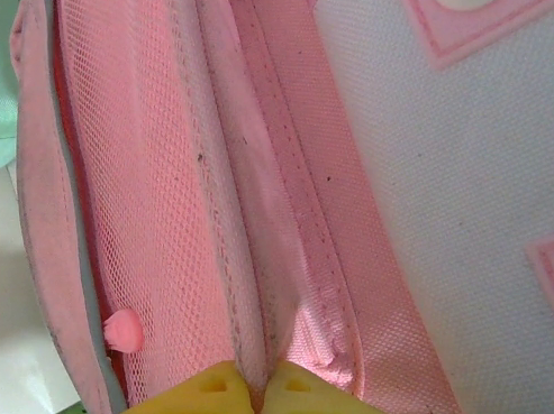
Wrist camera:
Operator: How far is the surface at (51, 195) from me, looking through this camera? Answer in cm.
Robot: 15.2
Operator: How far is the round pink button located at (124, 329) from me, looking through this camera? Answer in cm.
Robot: 12.7
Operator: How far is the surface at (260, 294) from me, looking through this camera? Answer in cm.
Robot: 9.0
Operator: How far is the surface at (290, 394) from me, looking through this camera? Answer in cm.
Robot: 7.6
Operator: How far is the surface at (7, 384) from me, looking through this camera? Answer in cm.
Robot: 56.5
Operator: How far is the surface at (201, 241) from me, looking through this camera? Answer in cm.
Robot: 9.8
